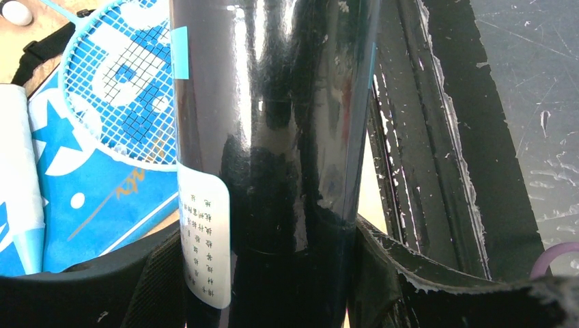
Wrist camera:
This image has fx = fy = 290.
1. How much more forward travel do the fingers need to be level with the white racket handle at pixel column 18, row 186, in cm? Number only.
9.8
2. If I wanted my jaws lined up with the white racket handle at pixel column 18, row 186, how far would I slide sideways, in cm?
left by 26.4
